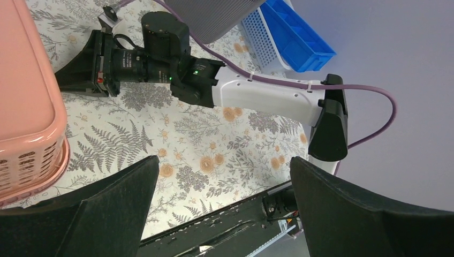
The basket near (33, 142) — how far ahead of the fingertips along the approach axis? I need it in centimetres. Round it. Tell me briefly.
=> The basket near (33, 142) is 5 centimetres ahead.
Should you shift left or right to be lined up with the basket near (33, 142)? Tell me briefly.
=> Pretty sure it's left.
